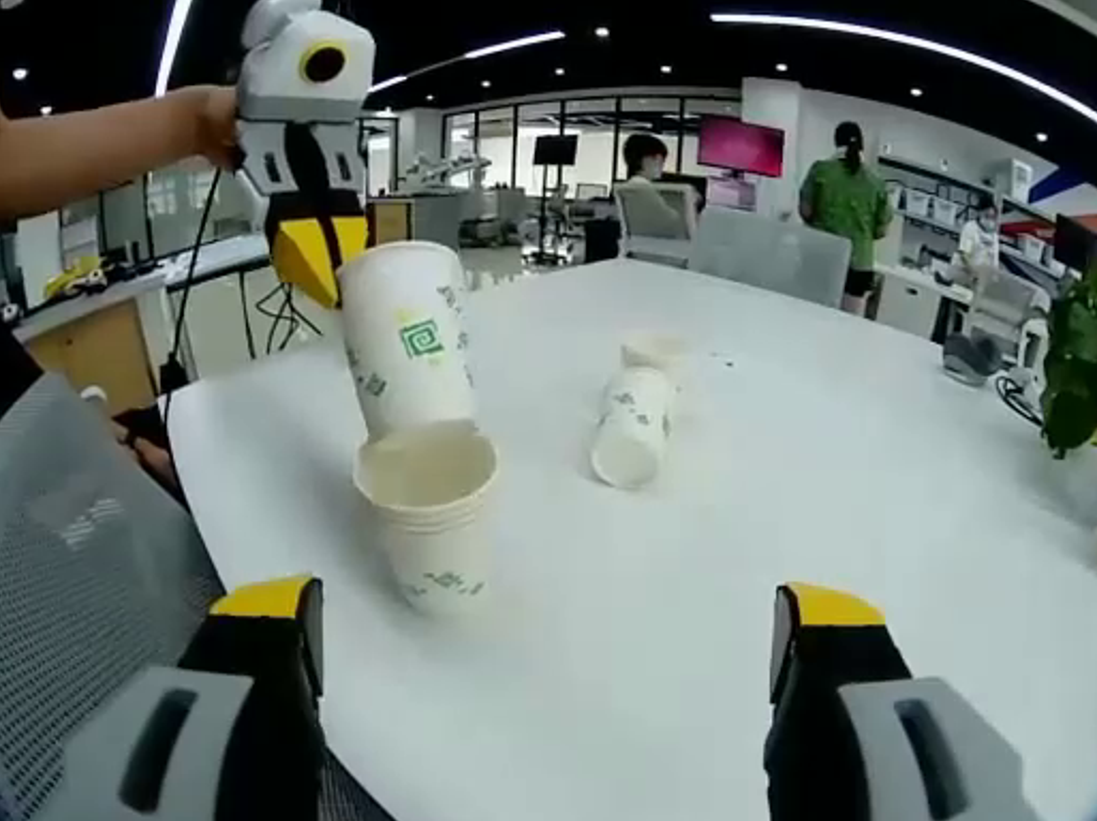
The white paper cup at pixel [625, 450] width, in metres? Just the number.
0.054

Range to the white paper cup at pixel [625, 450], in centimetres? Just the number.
33.6

